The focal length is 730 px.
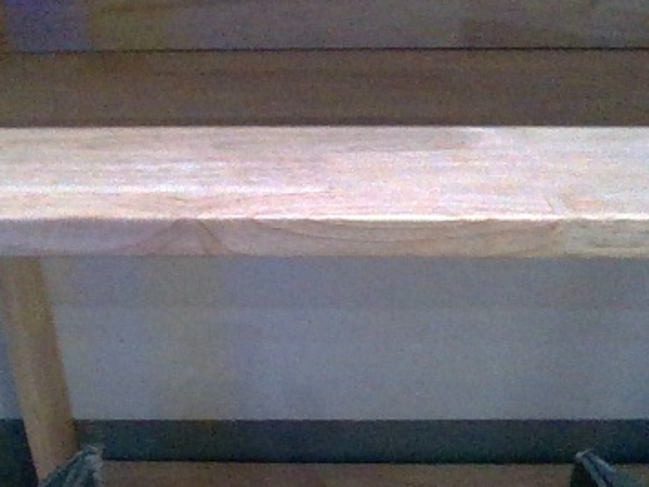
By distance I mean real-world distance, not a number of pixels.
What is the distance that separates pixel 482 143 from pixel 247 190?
12.3 centimetres

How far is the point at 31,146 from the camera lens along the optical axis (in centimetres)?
34.2

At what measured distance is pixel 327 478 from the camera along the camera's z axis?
2.284ft

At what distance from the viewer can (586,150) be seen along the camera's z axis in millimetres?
348

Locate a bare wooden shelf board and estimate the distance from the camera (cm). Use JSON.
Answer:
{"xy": [309, 183], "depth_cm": 30.2}

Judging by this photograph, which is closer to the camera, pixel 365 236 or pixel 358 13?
pixel 365 236

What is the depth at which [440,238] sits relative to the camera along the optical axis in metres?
0.28

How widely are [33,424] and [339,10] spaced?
43.8cm

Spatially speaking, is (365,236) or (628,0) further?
(628,0)

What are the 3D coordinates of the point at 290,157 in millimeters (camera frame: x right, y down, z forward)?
(-16, -38, 330)

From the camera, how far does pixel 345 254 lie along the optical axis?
0.28m

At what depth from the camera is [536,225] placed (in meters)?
0.28

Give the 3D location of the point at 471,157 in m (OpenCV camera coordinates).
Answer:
(0.065, -0.037, 0.334)

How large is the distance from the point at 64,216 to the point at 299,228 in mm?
89

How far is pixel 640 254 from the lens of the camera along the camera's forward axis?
287 mm

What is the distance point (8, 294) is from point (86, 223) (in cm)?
34.6

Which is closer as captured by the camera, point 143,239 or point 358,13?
point 143,239

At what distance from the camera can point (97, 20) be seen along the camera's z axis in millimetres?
518
